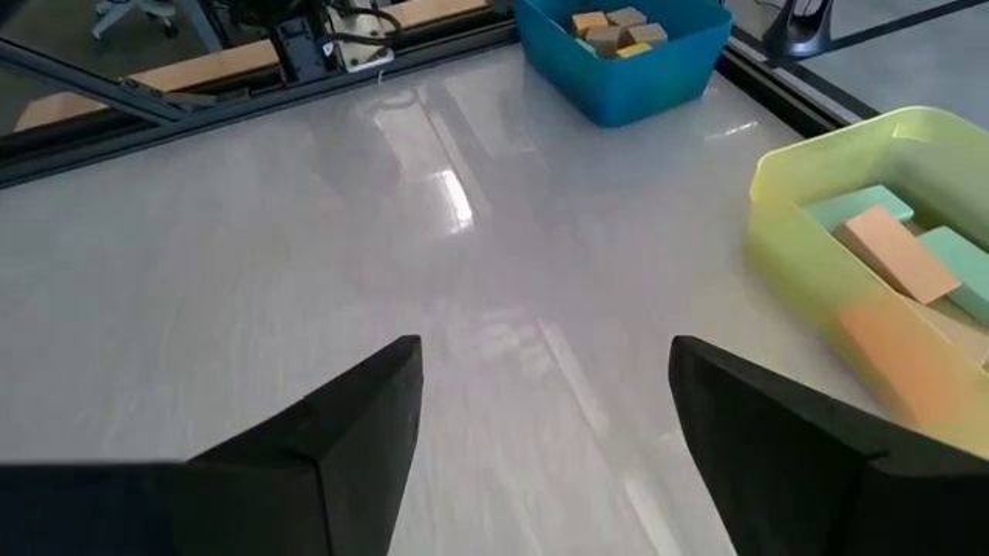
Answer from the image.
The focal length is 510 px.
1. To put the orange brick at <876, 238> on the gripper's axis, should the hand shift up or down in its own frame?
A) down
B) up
A)
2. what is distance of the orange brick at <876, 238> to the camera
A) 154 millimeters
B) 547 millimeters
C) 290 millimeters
C)
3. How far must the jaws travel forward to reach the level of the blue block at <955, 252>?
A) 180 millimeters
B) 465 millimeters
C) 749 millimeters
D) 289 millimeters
A)
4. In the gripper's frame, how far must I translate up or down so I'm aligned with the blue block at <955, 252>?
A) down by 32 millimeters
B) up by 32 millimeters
A)
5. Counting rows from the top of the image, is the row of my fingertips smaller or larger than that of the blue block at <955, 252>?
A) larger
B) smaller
A)
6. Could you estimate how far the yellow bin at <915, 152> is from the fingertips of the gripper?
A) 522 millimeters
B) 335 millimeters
B)
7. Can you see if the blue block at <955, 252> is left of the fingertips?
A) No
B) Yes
A)
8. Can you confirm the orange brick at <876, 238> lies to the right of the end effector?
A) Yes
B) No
A)
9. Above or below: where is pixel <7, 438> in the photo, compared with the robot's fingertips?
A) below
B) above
A)
